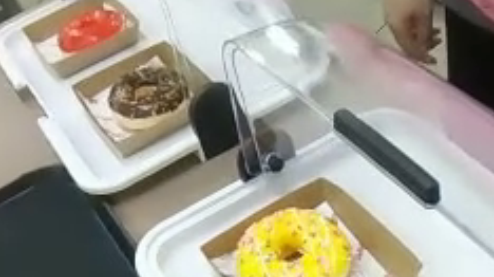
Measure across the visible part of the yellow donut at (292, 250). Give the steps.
Actual size ≈ 9.2 cm
Edge pixels: (237, 259), (351, 259)
Size in pixels = 351 − 237 = 114 px
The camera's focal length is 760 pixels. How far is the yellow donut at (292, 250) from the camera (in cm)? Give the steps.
Depth = focal length × actual size / size in pixels = 760 × 9.2 / 114 = 61.3 cm
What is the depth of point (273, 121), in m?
0.684
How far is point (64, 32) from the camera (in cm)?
95.6
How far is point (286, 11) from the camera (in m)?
0.636
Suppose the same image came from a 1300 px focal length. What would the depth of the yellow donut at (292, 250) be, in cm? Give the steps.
Depth = focal length × actual size / size in pixels = 1300 × 9.2 / 114 = 104.9 cm
